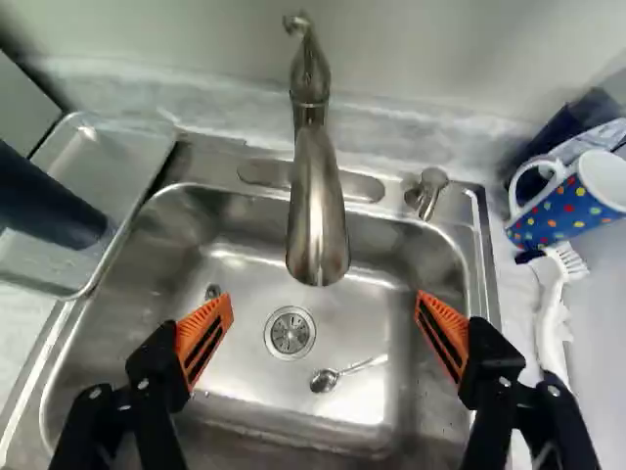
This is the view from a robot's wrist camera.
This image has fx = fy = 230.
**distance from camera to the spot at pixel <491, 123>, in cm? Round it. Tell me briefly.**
From the viewpoint of this photo, the spot at pixel <491, 123> is 36 cm away.

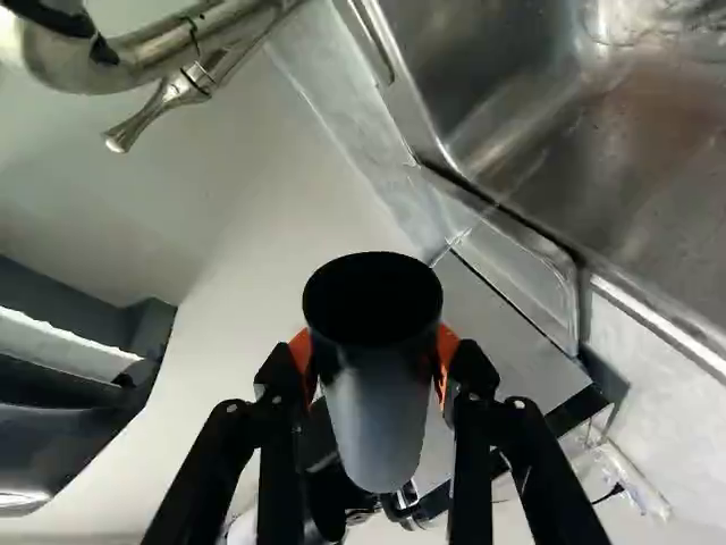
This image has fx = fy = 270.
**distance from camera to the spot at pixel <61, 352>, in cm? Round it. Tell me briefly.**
From the viewpoint of this photo, the spot at pixel <61, 352> is 29 cm away.

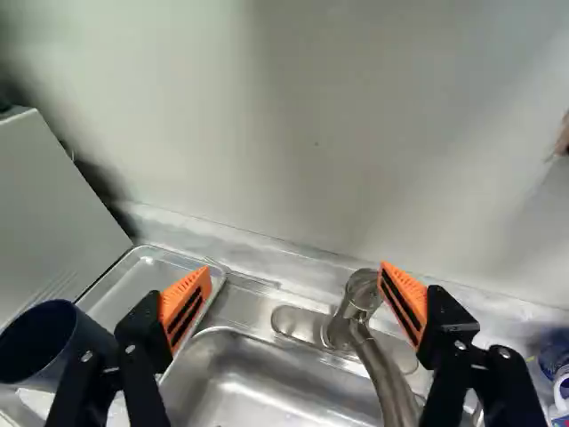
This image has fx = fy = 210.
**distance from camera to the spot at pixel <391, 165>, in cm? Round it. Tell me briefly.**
From the viewpoint of this photo, the spot at pixel <391, 165> is 26 cm away.

